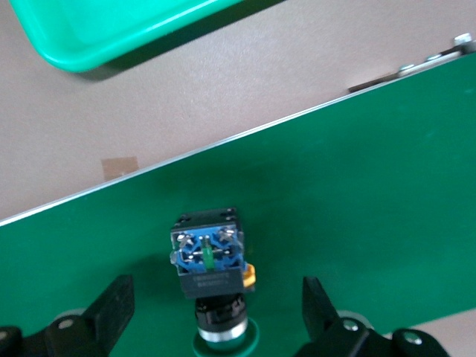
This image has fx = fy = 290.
### The green tray at [78, 35] is the target. How far do I shift sideways and vertically to align? Tell me briefly.
107 mm to the left and 160 mm up, then it's aligned.

### What's the camera's distance to the green tray at [78, 35]? Tell me briefly.
Roughly 210 mm from the viewpoint.

